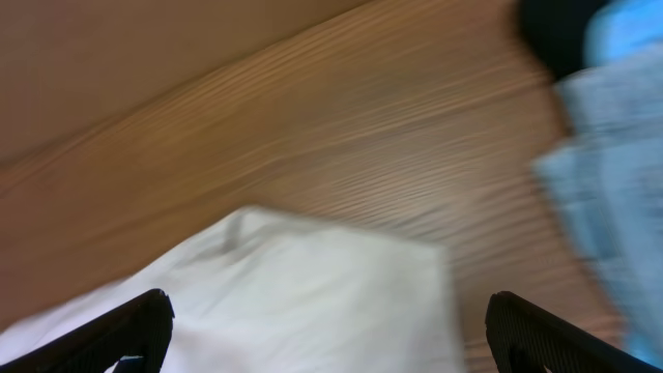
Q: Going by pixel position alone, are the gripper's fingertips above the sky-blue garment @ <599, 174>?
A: No.
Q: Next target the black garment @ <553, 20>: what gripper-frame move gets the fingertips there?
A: 7.8 inches to the right, 3.2 inches up and 10.2 inches forward, relative to the hand.
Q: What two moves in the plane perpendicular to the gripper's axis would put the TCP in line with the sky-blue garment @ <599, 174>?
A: In gripper coordinates, pointing the fingers straight at the sky-blue garment @ <599, 174> calls for a shift of 8.0 inches to the right and 1.0 inches down.
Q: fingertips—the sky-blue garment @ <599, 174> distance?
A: It measures 10.3 inches.
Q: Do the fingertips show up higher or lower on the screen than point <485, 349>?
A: In the shot, the fingertips appear higher than point <485, 349>.
